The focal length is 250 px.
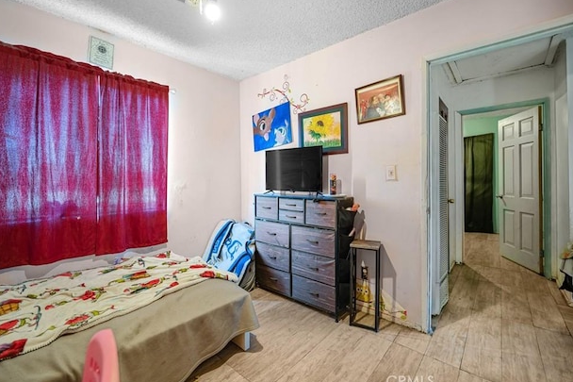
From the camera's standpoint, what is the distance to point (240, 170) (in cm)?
349

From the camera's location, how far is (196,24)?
215cm

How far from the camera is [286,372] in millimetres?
1624

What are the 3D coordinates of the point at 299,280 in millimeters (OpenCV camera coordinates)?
(124, 870, 2459)

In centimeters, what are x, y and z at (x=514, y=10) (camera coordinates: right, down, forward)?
(149, -118, 163)

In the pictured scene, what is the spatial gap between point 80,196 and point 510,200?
5278 millimetres

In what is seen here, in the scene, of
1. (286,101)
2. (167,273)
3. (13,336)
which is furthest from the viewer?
(286,101)

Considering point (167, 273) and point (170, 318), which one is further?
point (167, 273)

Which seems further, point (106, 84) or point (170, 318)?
point (106, 84)

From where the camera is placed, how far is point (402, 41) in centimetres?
208

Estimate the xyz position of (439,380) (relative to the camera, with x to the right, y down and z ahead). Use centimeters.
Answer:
(93, 114, 153)

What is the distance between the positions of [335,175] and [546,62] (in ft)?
9.20

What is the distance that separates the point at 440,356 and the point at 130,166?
296 centimetres

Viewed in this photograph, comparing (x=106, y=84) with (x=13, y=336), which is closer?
(x=13, y=336)

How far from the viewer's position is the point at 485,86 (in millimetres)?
3268

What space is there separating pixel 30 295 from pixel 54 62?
1.75m

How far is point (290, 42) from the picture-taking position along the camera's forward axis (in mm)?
2441

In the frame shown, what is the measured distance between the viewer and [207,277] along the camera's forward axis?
1940mm

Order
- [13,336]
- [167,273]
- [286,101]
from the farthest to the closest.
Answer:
[286,101]
[167,273]
[13,336]

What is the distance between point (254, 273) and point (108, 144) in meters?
1.93

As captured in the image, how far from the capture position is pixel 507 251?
3.76 m

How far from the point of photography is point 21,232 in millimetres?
1887

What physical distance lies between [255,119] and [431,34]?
202 cm
